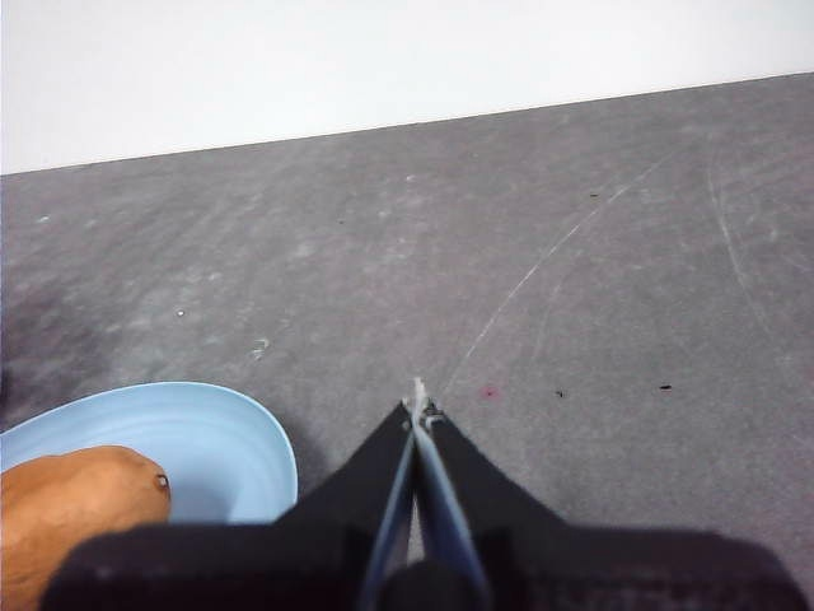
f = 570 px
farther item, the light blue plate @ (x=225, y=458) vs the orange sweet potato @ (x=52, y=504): The light blue plate.
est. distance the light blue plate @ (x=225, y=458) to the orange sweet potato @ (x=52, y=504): 89 mm.
